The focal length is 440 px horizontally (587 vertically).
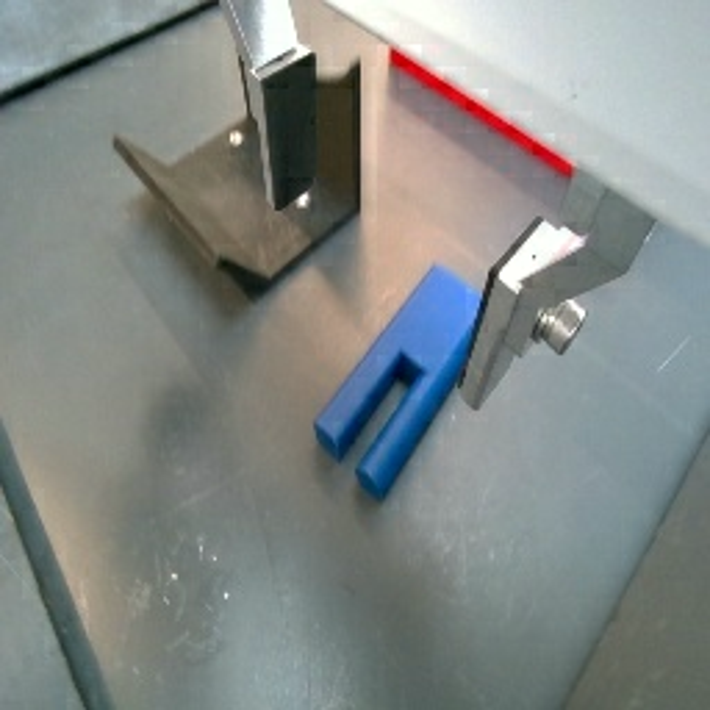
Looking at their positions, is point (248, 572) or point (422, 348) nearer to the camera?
point (248, 572)

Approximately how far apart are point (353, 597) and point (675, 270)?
238 mm

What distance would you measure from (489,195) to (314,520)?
0.203 m

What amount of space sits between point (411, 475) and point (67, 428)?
173 mm

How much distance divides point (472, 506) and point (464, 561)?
0.020 metres

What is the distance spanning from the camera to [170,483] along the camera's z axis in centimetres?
20.4

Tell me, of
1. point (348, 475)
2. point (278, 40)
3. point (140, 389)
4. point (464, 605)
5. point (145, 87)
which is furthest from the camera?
point (145, 87)

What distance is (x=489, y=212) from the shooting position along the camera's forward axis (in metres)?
0.286

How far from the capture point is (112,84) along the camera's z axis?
0.379 metres

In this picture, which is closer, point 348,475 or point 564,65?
point 564,65

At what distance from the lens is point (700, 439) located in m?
0.207

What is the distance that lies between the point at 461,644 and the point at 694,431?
142 mm

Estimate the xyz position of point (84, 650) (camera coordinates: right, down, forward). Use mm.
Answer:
(-105, 88, 171)

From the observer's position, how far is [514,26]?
0.067 metres

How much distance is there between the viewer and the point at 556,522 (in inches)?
7.48

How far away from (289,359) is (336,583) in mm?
93

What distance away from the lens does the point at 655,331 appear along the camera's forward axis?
0.237 m

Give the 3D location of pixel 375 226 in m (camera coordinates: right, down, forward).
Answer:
(0.019, -0.064, 0.283)

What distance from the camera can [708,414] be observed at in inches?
8.36

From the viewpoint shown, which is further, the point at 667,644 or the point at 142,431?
the point at 142,431

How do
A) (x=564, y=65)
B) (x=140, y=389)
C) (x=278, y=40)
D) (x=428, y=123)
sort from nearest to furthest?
(x=564, y=65) → (x=278, y=40) → (x=140, y=389) → (x=428, y=123)

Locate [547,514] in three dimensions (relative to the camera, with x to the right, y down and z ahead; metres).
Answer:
(0.089, 0.052, 0.192)

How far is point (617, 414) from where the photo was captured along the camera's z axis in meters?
0.214
